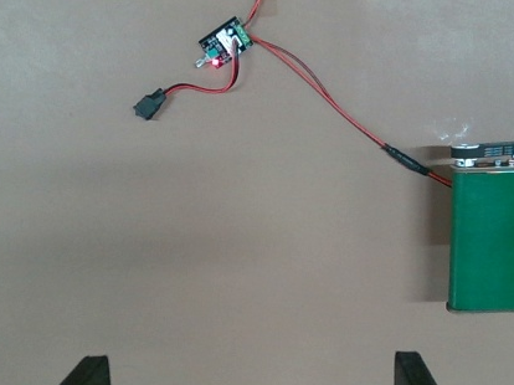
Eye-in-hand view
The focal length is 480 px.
Relative to the gripper, the small circuit board at (x=216, y=46) is on the left.
The range from the camera to the small circuit board at (x=216, y=46) is 518 mm.
In the camera picture, the vertical way to aim at the small circuit board at (x=216, y=46) is up.
